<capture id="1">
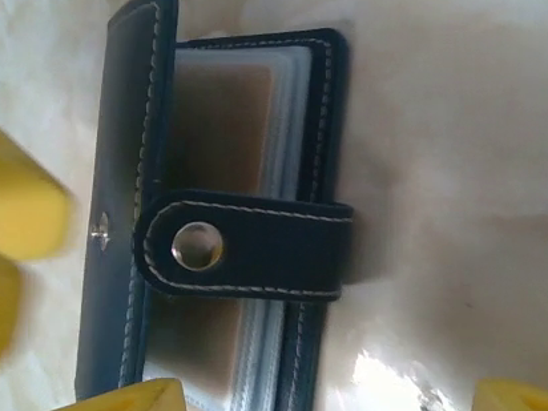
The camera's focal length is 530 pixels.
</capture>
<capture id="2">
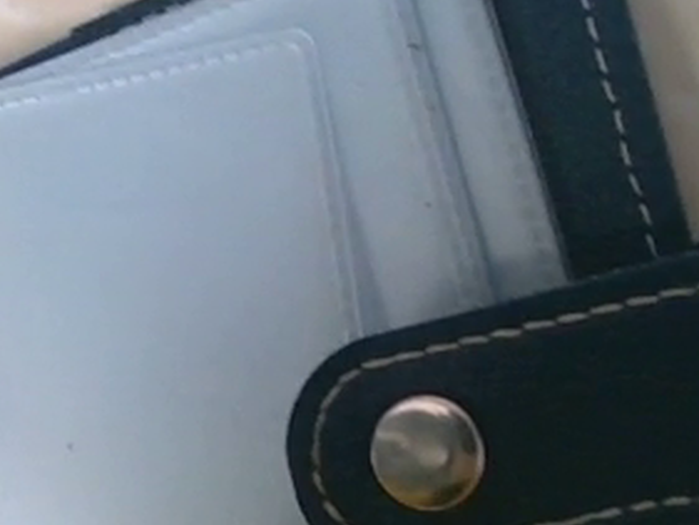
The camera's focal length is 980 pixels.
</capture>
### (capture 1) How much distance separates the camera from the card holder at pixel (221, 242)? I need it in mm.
I'd say 108 mm.

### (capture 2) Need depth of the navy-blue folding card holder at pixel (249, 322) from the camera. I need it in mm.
The depth is 102 mm.

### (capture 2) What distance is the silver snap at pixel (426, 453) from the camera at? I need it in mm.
Estimated at 83 mm.

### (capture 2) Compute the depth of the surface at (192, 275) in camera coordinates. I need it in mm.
Looks like 104 mm.

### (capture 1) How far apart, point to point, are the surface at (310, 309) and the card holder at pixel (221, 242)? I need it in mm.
I get 34 mm.

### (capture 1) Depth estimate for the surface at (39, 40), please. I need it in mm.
That's 224 mm.

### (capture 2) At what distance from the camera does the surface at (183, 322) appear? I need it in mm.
About 105 mm.

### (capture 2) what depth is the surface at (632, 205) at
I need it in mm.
The camera is 93 mm from the surface at (632, 205).

